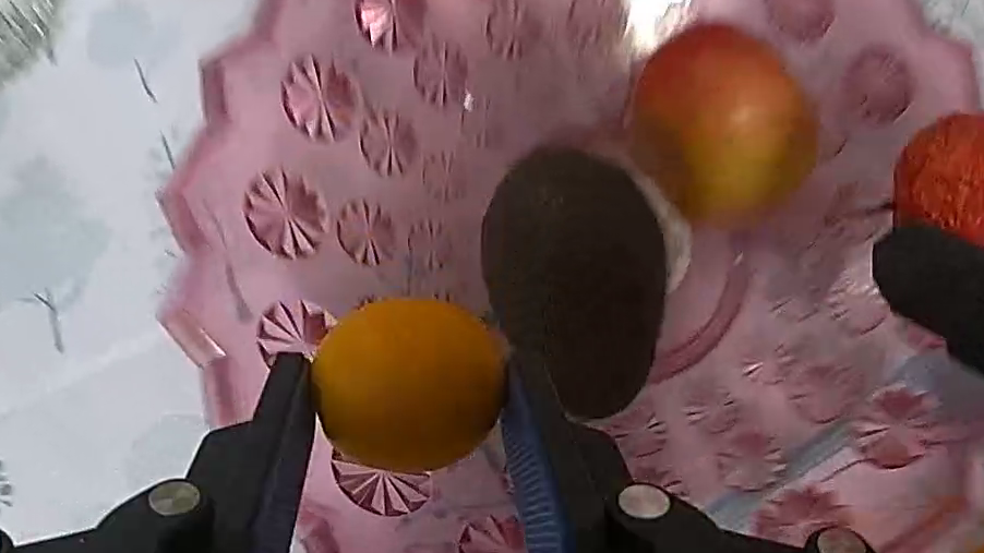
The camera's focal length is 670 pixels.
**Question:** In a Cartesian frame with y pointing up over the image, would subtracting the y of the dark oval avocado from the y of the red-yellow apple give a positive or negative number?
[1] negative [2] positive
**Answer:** [2] positive

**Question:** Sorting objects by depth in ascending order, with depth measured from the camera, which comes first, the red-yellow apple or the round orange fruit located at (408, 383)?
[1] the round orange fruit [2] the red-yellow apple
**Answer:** [1] the round orange fruit

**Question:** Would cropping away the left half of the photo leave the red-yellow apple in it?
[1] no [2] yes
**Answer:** [2] yes

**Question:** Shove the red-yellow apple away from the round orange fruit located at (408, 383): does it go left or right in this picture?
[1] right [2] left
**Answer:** [1] right

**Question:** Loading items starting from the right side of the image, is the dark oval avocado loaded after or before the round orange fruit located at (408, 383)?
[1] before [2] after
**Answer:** [1] before

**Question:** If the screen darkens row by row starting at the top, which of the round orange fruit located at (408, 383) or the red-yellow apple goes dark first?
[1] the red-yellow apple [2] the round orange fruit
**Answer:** [1] the red-yellow apple

